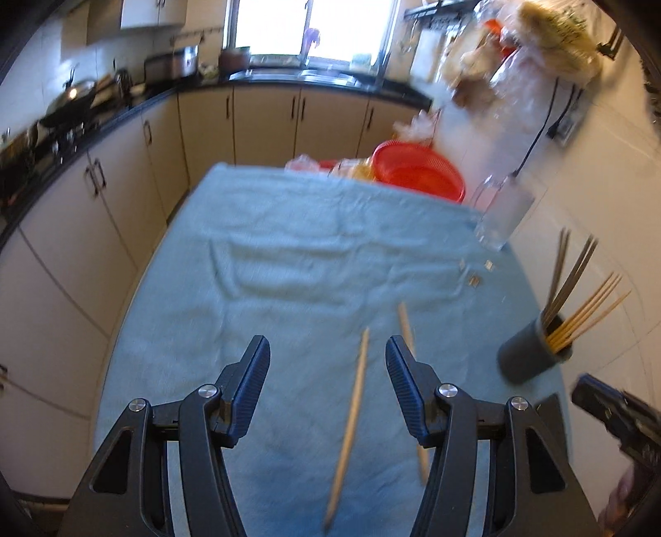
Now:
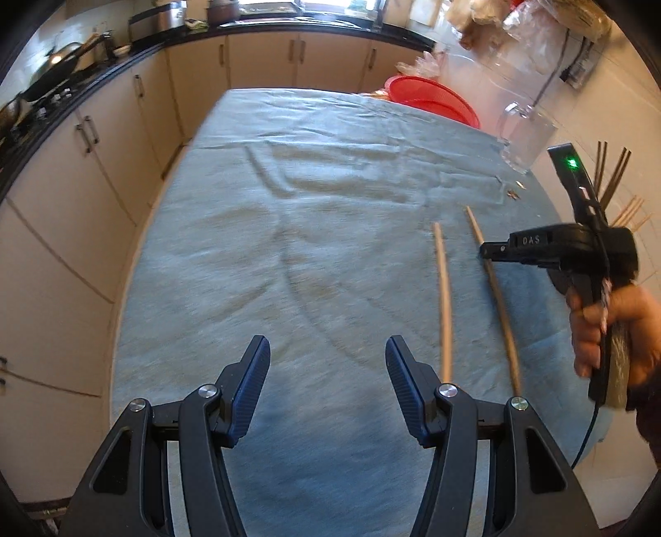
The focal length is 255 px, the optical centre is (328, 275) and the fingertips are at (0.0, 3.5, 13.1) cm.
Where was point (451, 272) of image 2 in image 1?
[368, 378]
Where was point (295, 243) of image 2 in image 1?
[230, 346]
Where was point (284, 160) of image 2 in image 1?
[239, 260]
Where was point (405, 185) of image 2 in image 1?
[346, 286]
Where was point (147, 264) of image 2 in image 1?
[124, 343]
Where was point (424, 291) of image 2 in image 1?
[337, 394]
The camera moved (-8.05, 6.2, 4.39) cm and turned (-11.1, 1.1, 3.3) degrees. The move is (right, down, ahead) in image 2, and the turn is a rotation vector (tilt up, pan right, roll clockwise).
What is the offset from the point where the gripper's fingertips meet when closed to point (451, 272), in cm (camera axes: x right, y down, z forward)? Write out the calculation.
Match in image 1: (368, 378)
Lens distortion: too large to triangulate
Depth ≈ 24.2 cm
Right of the camera ≈ 12.8 cm
Down from the camera ≈ -0.3 cm
Offset = (right, down, depth) - fingertips = (12.8, -0.3, 24.2) - (0.0, 3.5, 13.1) = (12.8, -3.8, 11.1) cm
Would the fingertips close on that exact spot? no
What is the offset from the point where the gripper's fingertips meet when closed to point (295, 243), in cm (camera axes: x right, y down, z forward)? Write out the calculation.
Match in image 1: (230, 346)
Lens distortion: too large to triangulate
Depth ≈ 22.8 cm
Right of the camera = (x - centre x) * depth / focal length = (295 - 328) * 22.8 / 255 = -3.0 cm
Down from the camera = (y - centre y) * depth / focal length = (243 - 275) * 22.8 / 255 = -2.9 cm
Offset = (right, down, depth) - fingertips = (-3.0, -2.9, 22.8) - (0.0, 3.5, 13.1) = (-3.0, -6.4, 9.7) cm
Would the fingertips close on that exact spot? no
